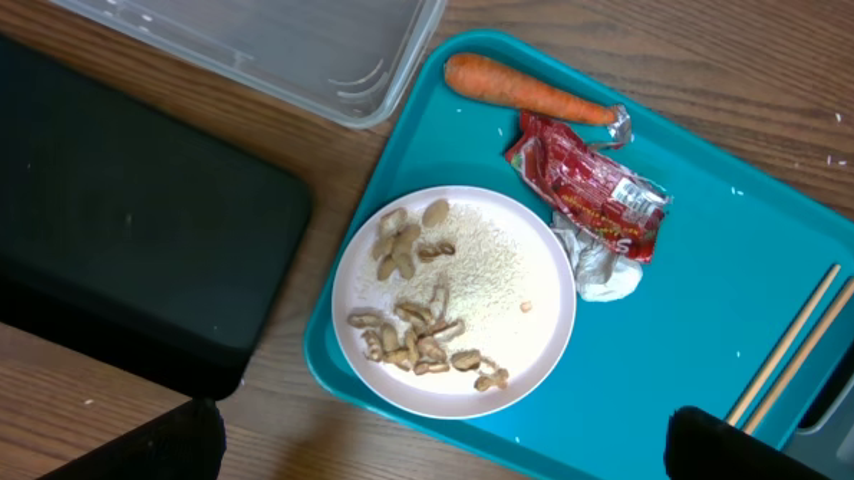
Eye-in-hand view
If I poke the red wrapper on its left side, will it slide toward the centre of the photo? no
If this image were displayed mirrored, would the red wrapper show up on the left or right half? left
